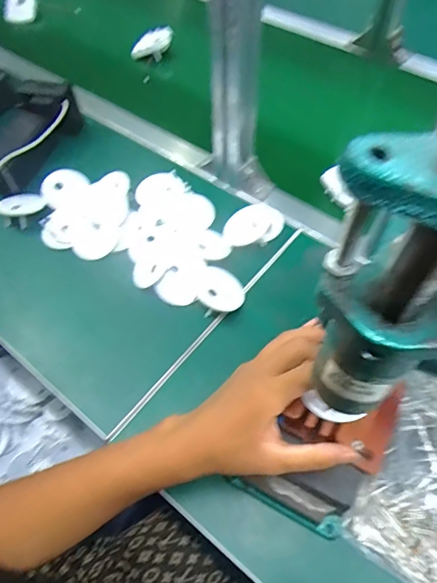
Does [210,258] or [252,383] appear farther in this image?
[210,258]

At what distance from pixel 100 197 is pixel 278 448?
0.386 metres

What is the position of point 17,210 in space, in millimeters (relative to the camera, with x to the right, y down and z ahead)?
(-257, -103, 549)

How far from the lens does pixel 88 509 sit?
357mm

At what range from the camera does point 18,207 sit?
21.84 inches

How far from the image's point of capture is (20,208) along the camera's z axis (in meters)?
0.553

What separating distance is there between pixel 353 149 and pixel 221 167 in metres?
0.465

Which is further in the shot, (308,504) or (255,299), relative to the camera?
(255,299)

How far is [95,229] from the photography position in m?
0.542

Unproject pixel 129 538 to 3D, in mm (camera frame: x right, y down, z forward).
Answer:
(-112, 310, 541)

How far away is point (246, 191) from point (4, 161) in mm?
317

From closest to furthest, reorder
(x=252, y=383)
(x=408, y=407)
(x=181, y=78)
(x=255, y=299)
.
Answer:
(x=252, y=383), (x=408, y=407), (x=255, y=299), (x=181, y=78)

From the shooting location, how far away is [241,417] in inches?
12.79

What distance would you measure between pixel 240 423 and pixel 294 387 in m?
0.049

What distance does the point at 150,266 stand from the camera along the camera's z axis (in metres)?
0.506

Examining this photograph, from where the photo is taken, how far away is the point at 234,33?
0.432 metres

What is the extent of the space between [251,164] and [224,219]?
85 millimetres

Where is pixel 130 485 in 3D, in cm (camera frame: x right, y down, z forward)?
(-7.3, 16.1, 35.6)

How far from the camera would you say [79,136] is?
24.55 inches

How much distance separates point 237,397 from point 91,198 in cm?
34.0

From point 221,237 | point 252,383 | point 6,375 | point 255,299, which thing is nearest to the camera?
point 252,383

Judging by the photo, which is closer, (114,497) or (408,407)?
(114,497)

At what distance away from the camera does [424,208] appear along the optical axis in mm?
126
